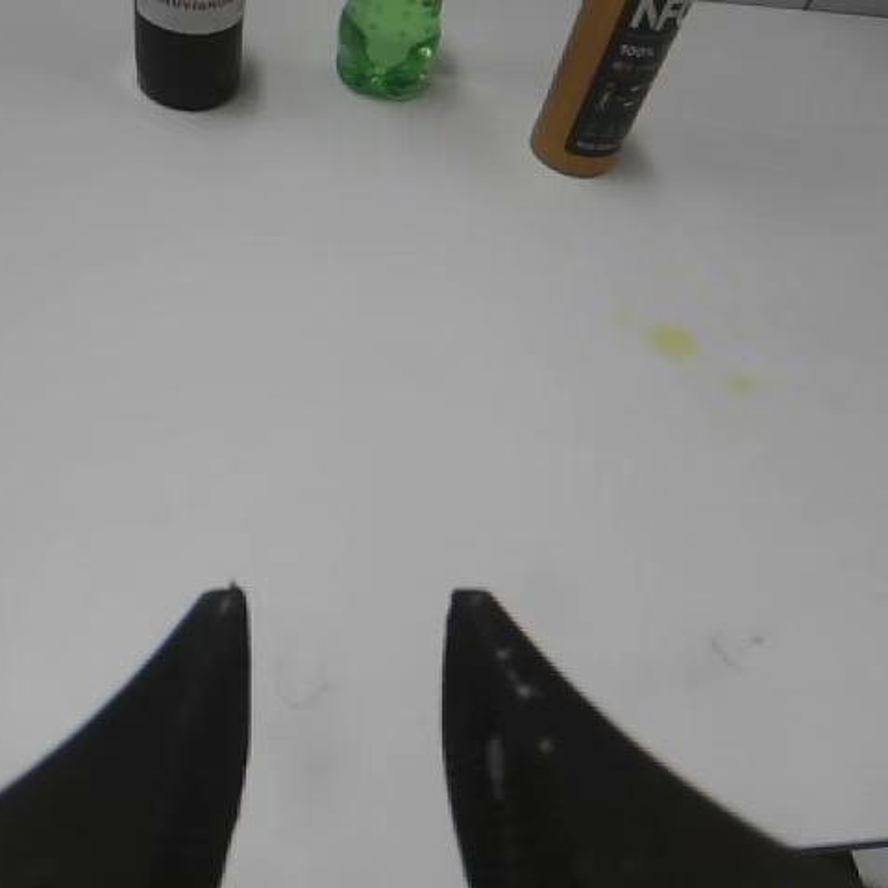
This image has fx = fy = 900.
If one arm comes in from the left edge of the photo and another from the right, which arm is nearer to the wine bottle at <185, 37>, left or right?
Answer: Left.
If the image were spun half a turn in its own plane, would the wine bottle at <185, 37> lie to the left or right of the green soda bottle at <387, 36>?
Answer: Right.
